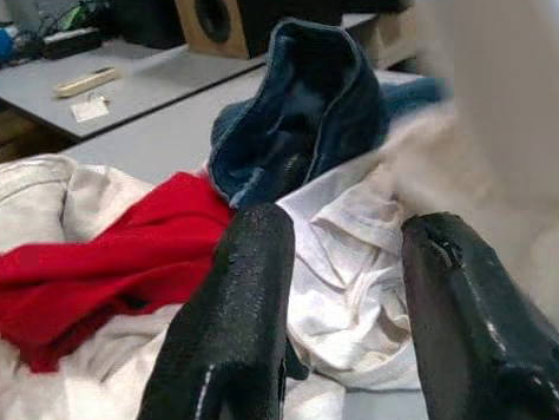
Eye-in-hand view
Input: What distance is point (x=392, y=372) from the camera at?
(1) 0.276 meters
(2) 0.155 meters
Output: (1) 0.276 meters
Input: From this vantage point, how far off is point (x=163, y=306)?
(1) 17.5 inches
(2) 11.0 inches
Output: (2) 11.0 inches
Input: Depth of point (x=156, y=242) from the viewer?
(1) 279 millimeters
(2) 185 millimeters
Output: (1) 279 millimeters
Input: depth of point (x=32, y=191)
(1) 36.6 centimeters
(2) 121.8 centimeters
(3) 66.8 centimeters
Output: (1) 36.6 centimeters
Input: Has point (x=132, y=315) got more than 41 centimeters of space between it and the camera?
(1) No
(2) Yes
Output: (1) No
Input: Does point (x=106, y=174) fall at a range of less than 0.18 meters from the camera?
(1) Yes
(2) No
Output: (2) No
